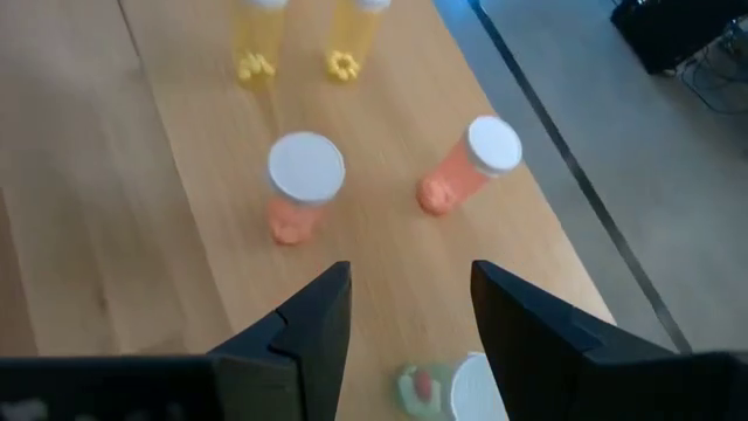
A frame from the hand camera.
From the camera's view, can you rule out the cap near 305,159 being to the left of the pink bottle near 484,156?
no

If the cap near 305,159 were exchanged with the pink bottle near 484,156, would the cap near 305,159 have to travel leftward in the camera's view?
no

